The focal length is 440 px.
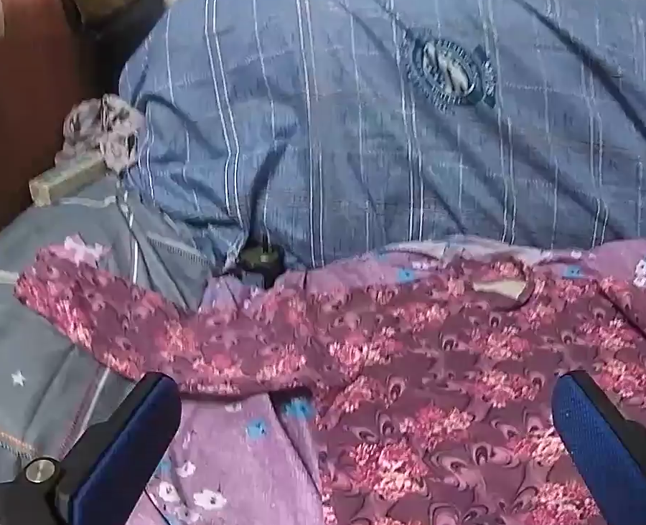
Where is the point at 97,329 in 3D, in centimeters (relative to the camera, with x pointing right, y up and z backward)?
(-24.6, -7.4, -43.4)

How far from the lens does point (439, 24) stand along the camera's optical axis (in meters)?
0.56

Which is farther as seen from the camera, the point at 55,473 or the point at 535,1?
the point at 535,1

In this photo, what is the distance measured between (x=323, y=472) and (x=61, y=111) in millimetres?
737

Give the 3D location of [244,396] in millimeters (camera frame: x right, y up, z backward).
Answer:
(-80, -134, -423)

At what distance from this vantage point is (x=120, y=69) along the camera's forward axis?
29.87 inches

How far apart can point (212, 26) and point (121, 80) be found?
0.806 ft

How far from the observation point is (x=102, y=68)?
2.484 ft

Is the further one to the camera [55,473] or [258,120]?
[258,120]

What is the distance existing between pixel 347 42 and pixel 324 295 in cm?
36.7

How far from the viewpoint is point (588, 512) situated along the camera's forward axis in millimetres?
260

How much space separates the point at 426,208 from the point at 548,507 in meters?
0.44

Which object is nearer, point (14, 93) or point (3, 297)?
point (3, 297)

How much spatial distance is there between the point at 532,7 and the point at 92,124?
2.542 feet

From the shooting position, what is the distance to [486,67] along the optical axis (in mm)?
561

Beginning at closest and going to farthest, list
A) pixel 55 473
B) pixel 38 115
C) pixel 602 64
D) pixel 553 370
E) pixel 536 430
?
1. pixel 55 473
2. pixel 536 430
3. pixel 553 370
4. pixel 602 64
5. pixel 38 115

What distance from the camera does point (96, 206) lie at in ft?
1.97

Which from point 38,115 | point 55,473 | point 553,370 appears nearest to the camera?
point 55,473

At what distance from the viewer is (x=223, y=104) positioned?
0.65 metres

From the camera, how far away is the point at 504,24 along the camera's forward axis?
547 mm

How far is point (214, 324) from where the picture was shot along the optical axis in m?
0.51

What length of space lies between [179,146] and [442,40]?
43.2 cm

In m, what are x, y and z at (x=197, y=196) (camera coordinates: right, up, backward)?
(-0.193, 0.099, -0.651)
